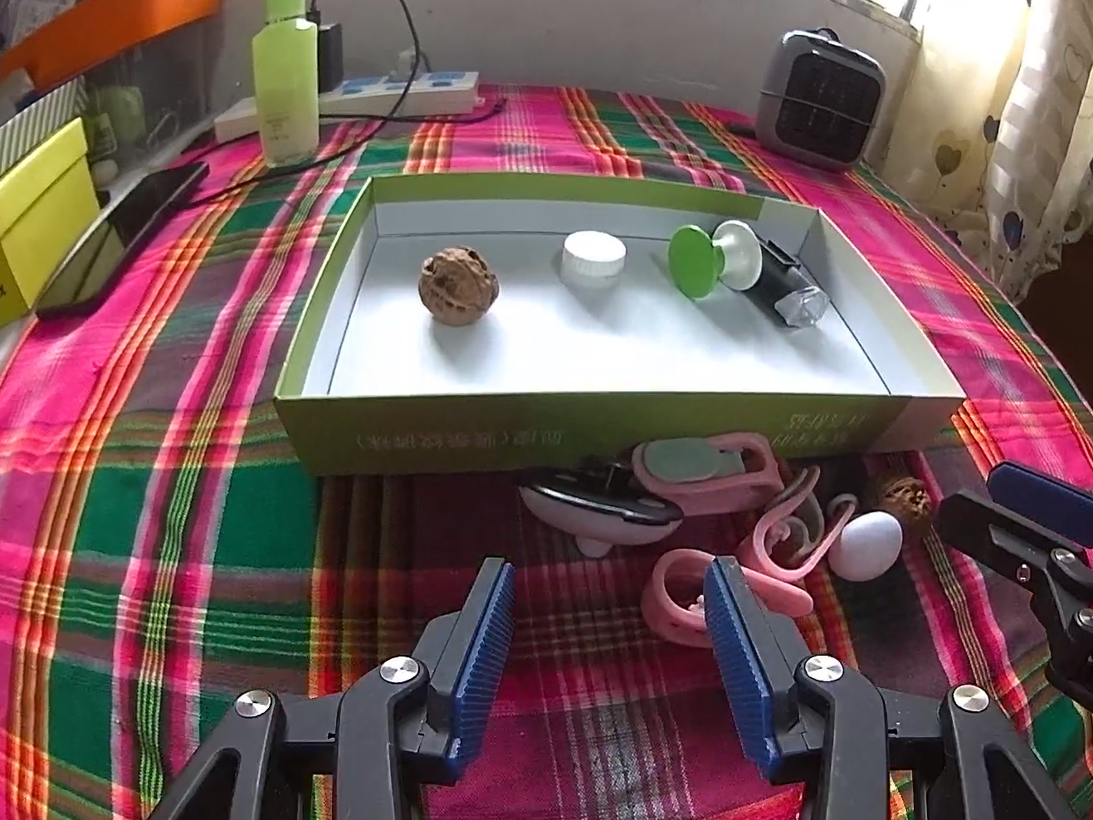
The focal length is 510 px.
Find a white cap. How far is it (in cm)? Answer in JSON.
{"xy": [593, 259], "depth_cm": 20.3}
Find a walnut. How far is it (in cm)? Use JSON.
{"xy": [458, 284], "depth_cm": 17.5}
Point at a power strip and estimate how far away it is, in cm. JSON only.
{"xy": [393, 97], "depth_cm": 33.3}
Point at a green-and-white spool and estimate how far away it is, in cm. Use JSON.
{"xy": [708, 259], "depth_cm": 21.1}
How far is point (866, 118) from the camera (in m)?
0.370
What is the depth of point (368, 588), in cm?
12.7
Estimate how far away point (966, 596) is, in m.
0.154
